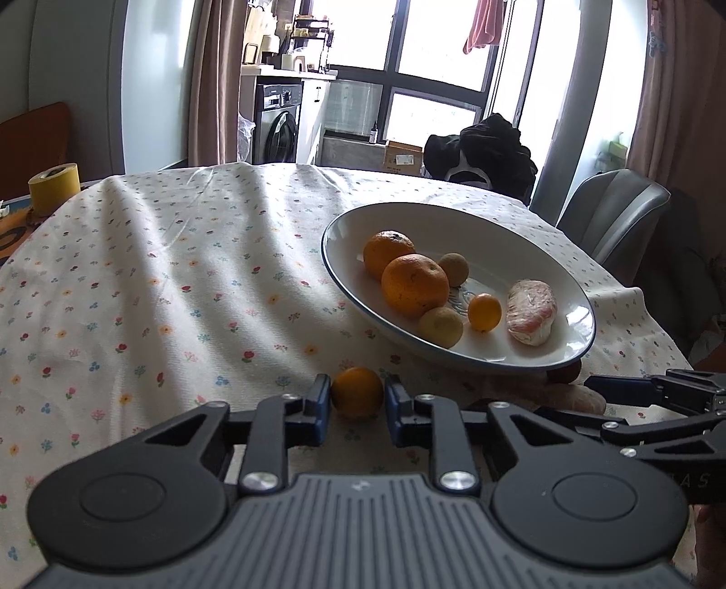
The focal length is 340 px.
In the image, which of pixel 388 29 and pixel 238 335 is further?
pixel 388 29

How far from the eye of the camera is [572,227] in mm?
1096

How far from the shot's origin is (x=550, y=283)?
0.256 meters

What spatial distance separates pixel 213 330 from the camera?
191 millimetres

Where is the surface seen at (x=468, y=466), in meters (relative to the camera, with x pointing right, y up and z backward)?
(0.024, -0.035, -0.063)

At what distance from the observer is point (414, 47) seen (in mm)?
2120

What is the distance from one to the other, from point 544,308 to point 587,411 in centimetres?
8.2

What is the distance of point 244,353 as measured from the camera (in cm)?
18.1

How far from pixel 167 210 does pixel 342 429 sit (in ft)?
0.996

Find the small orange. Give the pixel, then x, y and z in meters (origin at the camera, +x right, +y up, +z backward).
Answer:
[357,398], at (0.000, -0.039, -0.134)

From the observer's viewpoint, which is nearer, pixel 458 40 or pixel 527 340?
pixel 527 340

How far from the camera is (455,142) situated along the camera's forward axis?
3.866 ft

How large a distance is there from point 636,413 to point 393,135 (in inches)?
114.44

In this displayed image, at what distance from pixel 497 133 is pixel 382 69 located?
1771 mm

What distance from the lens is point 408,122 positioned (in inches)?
101.32

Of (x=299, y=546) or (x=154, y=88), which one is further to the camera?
(x=154, y=88)

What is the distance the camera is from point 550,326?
21.3cm

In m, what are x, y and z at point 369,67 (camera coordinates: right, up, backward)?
(0.089, 1.965, -2.325)
